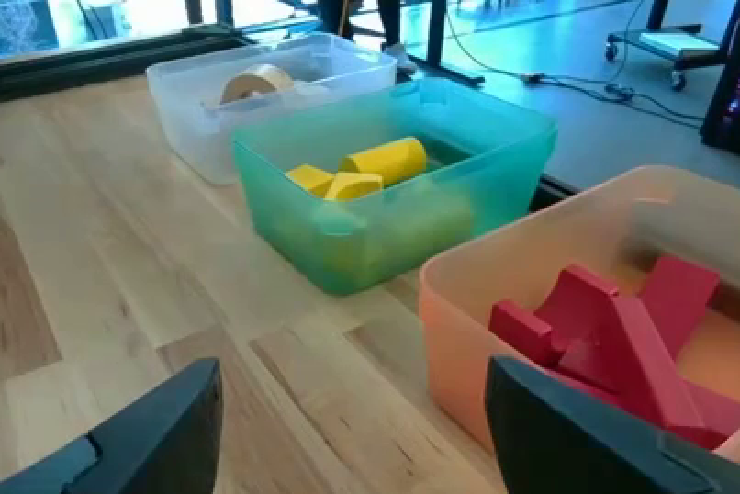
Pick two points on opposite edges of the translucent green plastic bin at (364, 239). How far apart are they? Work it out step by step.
Actual span ≈ 19.6 cm
Opposite edges: (254, 221), (555, 137)
Span in pixels = √((555 − 254)² + (221 − 137)²) = 313 px
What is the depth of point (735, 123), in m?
2.345
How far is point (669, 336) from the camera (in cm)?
29.5
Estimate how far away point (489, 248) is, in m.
0.278
